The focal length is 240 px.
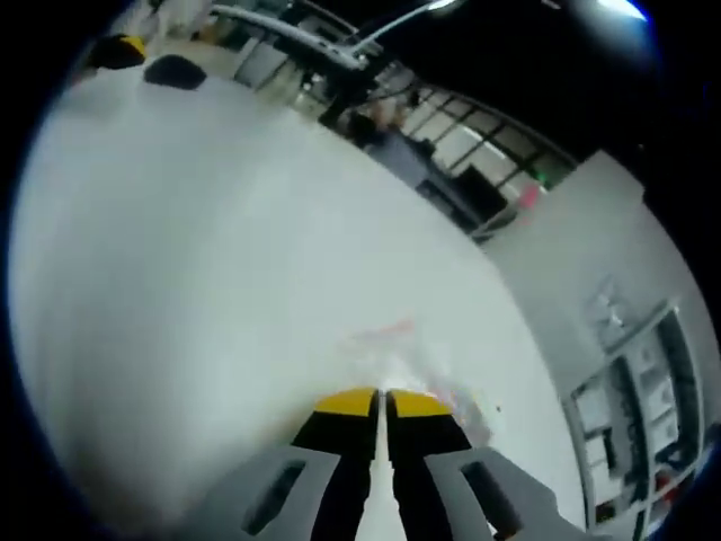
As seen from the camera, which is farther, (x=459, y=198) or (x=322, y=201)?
(x=459, y=198)

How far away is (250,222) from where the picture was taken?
13.7cm

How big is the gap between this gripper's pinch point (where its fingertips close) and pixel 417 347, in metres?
0.062

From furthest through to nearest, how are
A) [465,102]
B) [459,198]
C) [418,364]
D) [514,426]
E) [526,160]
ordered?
1. [465,102]
2. [526,160]
3. [459,198]
4. [514,426]
5. [418,364]

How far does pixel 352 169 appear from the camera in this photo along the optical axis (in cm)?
34.1

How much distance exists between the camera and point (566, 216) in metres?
1.816

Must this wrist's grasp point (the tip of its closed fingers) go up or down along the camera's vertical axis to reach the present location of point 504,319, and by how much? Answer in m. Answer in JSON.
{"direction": "down", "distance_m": 0.037}

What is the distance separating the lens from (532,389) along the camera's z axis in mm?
371

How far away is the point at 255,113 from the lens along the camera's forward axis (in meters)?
0.233

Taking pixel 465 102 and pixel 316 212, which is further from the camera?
pixel 465 102

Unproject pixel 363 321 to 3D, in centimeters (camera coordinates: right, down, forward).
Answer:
(-0.9, 2.9, 16.0)

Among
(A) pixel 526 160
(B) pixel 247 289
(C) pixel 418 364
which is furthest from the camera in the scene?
(A) pixel 526 160

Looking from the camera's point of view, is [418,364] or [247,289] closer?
[247,289]

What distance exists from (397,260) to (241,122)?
24.5 centimetres

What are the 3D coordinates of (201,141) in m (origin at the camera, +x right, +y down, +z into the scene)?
(-0.149, -0.117, 0.135)

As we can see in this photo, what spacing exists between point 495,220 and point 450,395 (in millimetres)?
2502

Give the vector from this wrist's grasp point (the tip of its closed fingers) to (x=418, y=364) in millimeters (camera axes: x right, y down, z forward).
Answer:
(21, 10, 45)

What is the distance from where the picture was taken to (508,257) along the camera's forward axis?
7.390 feet

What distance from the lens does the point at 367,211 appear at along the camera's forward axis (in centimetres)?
28.0

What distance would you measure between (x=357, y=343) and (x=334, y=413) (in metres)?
0.065

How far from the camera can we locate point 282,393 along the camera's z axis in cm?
9.2

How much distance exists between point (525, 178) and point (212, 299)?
3722mm

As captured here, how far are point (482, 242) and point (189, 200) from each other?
2.736m

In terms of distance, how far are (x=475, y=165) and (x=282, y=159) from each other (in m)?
3.962

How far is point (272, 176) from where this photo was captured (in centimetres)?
18.1

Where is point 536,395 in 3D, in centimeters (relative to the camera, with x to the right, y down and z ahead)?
(34.1, 24.7, 37.8)

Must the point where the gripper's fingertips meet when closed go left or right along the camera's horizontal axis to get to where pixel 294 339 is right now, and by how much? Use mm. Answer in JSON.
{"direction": "left", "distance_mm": 53}
